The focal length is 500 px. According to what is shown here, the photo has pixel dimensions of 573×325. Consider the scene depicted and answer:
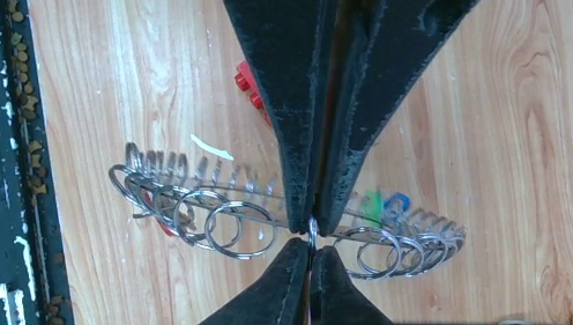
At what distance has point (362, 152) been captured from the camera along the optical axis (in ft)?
0.37

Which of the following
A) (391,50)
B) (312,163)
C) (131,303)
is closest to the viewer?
(391,50)

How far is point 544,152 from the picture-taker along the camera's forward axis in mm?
375

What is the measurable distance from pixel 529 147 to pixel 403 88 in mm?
325

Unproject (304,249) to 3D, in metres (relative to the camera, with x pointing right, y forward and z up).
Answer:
(0.005, 0.136, -0.024)

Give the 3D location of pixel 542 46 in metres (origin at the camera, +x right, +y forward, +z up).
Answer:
(0.201, 0.376, 0.091)

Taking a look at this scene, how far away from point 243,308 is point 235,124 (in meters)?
0.28

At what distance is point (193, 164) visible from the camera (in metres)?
0.36

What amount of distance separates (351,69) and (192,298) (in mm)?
303

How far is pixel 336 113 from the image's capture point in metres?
0.10

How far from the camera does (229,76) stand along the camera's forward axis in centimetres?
36.5

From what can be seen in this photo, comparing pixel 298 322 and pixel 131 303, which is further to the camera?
pixel 131 303

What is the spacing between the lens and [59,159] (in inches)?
14.12

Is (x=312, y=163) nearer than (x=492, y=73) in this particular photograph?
Yes

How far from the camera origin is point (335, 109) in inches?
4.03

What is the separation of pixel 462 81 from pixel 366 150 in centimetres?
29.1

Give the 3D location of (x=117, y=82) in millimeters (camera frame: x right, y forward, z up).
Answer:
(-117, 361, 55)

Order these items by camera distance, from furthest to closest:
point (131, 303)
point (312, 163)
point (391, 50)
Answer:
1. point (131, 303)
2. point (312, 163)
3. point (391, 50)

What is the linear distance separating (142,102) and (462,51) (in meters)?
0.24

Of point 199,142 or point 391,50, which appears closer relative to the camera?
point 391,50

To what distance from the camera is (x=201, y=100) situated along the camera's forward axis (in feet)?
1.19

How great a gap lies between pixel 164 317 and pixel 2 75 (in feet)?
0.66

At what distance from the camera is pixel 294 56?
0.291 ft
